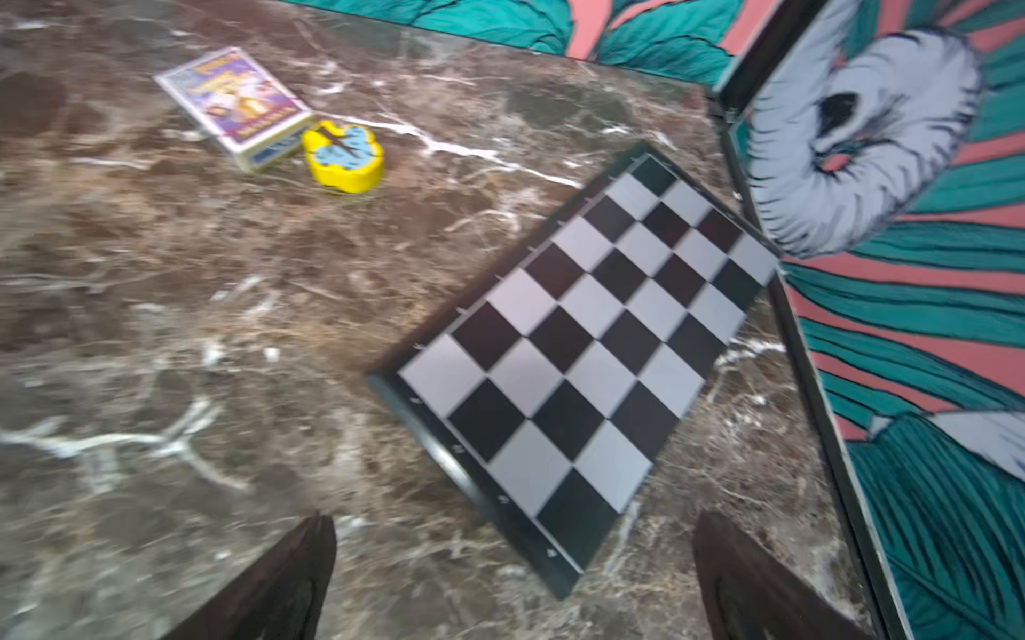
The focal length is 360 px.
Input: Ignore everything else; how wide is the checkered board (inches)? Leave out the unit.
Output: 5.5
Input: I'd like the real length of the card box, please. Measure in inches. Leave out the unit.
Output: 3.7
